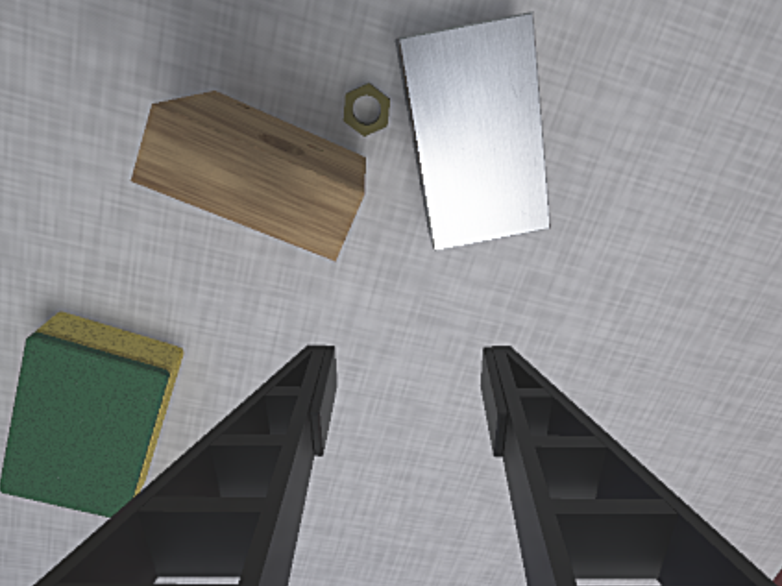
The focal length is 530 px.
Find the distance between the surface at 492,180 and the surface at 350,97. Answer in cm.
7.0 centimeters
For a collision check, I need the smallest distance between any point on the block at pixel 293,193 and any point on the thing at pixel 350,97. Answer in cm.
0.9 centimeters
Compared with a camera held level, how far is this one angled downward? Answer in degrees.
66 degrees
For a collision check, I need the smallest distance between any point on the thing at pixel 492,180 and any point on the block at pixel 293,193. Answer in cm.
2.2 centimeters
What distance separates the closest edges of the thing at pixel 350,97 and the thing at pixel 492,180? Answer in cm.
0.7 centimeters
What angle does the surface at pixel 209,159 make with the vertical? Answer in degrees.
90 degrees
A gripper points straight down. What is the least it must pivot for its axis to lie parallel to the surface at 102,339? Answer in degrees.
1 degree
